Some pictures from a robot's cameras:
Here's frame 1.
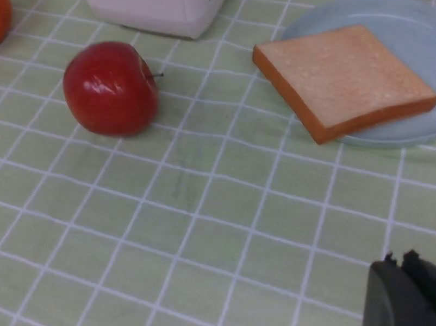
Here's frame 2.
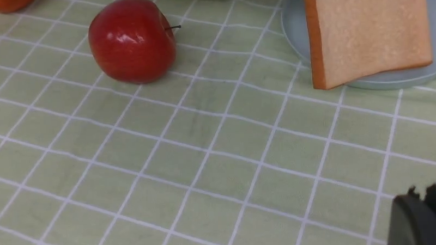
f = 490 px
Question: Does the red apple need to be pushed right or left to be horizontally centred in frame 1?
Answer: right

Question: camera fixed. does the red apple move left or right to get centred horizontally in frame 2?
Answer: right

